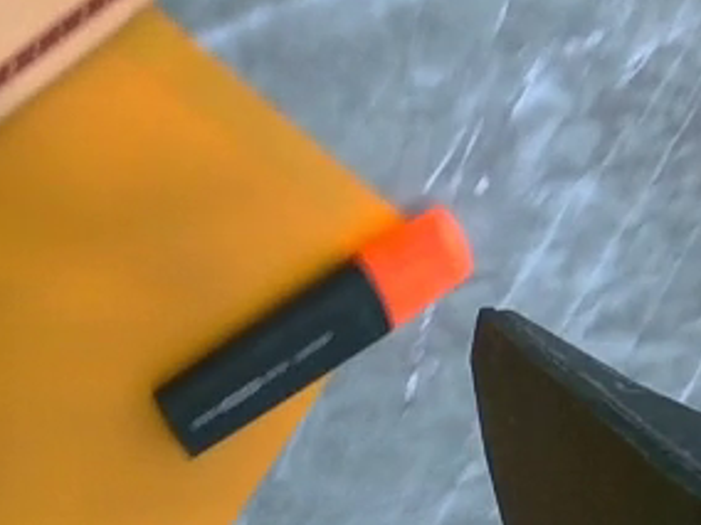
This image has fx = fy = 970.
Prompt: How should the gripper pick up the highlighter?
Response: Close the jaws gently across the middle of its body, so the cap isn't pulled off.

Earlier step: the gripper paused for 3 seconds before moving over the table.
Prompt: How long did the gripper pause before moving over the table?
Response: It paused for 3 seconds.

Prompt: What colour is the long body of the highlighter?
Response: The highlighter's body is black.

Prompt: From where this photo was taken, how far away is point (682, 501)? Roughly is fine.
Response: About 9 centimetres.

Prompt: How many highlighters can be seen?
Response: Just one.

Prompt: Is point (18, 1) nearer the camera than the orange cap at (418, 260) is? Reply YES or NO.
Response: YES.

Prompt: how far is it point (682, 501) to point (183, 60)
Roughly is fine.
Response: About 20 centimetres.

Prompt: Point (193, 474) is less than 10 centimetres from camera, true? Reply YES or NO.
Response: NO.

